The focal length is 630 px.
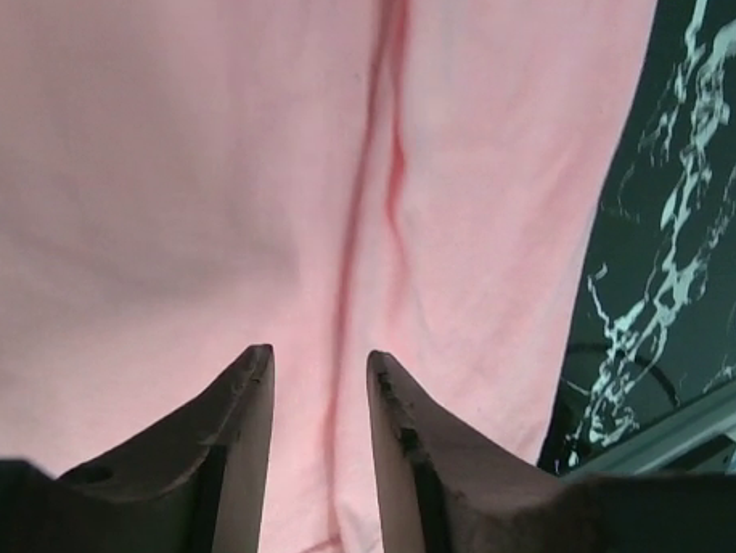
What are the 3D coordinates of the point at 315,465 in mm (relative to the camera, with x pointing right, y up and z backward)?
(-18, -65, -213)

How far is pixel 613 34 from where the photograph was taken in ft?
0.646

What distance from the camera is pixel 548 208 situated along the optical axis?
0.718 ft

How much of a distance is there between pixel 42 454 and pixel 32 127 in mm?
85

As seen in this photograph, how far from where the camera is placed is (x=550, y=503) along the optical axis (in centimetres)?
4.0

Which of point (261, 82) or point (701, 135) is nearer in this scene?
point (261, 82)

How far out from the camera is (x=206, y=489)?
0.225 ft

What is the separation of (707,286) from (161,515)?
0.332 meters

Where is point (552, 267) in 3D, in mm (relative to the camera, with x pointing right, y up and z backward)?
(67, 3, -235)

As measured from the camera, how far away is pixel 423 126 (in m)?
0.174

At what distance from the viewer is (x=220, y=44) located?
137 millimetres

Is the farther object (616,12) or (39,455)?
(616,12)

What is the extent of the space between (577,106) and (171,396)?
0.499 ft

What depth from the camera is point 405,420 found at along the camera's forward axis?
9.8 centimetres

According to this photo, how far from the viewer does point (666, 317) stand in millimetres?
315

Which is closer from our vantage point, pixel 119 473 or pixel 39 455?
pixel 119 473

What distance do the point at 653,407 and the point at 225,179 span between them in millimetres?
295

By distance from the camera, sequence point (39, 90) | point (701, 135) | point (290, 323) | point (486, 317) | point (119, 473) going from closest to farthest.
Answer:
1. point (119, 473)
2. point (39, 90)
3. point (290, 323)
4. point (486, 317)
5. point (701, 135)

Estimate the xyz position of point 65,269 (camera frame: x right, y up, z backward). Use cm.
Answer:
(-7.2, 0.2, -14.4)

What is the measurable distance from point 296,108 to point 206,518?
0.366 ft

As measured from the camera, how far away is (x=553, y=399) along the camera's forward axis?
0.294 m

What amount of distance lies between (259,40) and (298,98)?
0.017 metres

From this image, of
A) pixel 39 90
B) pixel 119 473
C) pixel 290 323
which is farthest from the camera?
pixel 290 323
